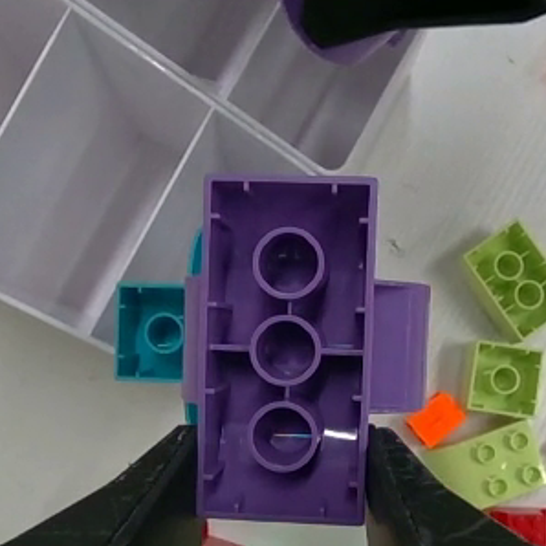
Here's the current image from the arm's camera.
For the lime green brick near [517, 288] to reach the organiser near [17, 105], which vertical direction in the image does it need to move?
up
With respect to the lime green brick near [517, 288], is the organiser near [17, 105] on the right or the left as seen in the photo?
left
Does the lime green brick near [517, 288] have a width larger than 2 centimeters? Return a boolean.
true
